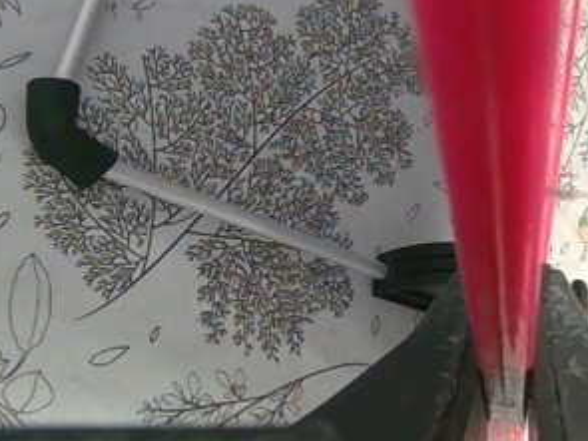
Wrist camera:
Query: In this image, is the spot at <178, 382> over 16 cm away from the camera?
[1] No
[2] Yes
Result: [2] Yes
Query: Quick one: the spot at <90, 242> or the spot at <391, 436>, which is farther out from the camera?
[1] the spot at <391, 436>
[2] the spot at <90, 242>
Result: [2] the spot at <90, 242>
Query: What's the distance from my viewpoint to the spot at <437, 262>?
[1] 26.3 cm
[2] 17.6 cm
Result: [1] 26.3 cm
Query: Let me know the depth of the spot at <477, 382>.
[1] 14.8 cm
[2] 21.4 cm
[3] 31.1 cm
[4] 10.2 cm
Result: [4] 10.2 cm
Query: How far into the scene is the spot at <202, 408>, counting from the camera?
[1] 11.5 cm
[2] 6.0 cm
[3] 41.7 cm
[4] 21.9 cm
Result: [4] 21.9 cm
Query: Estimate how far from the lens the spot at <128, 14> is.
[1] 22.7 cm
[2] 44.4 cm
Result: [1] 22.7 cm
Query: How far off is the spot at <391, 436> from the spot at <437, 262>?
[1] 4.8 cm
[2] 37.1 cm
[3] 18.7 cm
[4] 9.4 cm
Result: [3] 18.7 cm
